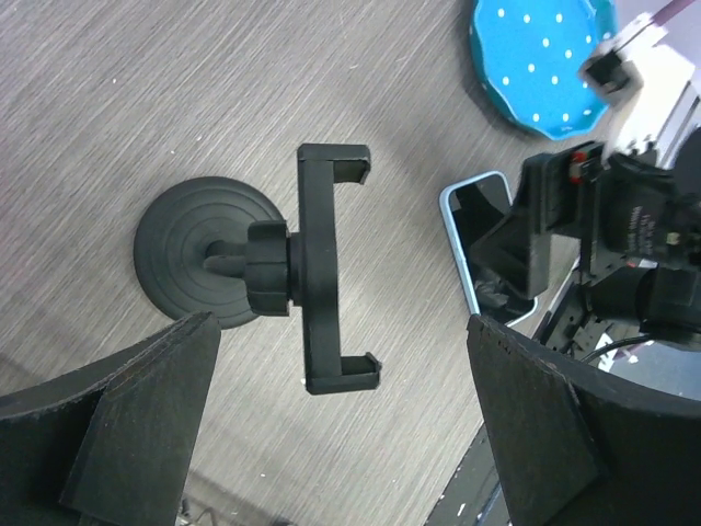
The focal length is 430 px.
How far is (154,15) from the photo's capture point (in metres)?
0.297

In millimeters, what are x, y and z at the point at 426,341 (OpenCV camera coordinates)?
(70, 71, 402)

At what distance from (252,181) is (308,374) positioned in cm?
23.3

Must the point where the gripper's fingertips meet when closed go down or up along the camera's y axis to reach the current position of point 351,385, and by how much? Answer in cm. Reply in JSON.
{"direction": "down", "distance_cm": 1.8}

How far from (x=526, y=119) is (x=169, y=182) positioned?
0.339 meters

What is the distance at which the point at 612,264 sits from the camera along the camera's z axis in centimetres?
30.2

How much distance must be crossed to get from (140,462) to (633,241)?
0.288 m

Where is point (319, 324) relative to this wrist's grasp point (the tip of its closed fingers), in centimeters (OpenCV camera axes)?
(-0.6, -0.1, -2.3)

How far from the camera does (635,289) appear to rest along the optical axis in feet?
1.381

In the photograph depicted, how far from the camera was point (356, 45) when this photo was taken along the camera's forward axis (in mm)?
360

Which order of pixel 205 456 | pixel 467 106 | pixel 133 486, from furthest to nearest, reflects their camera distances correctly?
pixel 467 106, pixel 205 456, pixel 133 486

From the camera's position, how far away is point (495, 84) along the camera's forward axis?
0.409 m

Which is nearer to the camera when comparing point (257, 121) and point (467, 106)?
point (257, 121)

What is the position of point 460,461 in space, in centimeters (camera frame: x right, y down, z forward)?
(10.8, 19.6, 42.5)

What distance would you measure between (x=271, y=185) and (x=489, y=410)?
256 mm

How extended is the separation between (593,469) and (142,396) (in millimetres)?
90

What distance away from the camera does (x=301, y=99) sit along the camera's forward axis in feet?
1.124

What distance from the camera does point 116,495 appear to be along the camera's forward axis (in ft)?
0.271

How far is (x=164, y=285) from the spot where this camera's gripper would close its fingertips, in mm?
193

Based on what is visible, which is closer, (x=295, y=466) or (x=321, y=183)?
(x=321, y=183)

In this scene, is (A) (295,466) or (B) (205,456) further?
(A) (295,466)

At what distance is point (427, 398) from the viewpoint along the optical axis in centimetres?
40.6

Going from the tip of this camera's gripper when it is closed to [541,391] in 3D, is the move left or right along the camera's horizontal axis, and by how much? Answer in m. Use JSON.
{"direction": "right", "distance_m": 0.045}

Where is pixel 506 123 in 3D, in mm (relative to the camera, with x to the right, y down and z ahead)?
(156, -142, 430)

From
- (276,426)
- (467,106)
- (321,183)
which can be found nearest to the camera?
(321,183)

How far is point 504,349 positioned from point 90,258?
27.9 centimetres

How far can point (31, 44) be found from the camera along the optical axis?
269mm
